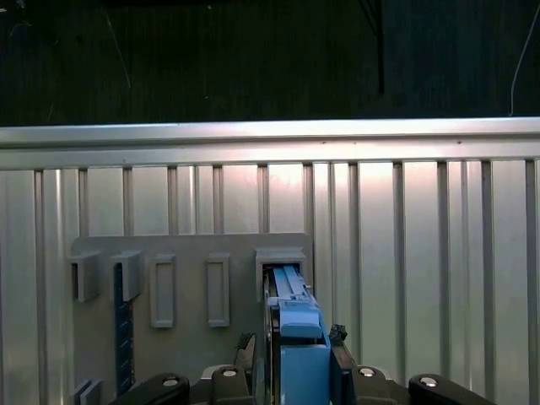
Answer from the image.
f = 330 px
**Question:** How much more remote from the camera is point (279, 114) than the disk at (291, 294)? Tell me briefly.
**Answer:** About 909 mm further away.

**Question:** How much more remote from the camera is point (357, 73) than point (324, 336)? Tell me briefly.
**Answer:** About 954 mm further away.

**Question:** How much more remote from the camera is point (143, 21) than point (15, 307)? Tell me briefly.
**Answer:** About 788 mm further away.

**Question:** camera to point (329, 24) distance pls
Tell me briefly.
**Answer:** 1092 mm or so.

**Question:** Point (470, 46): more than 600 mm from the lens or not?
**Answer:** Yep.

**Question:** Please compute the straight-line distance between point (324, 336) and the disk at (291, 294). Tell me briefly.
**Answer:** roughly 39 mm

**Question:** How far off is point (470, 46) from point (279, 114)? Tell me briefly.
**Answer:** Roughly 690 mm.

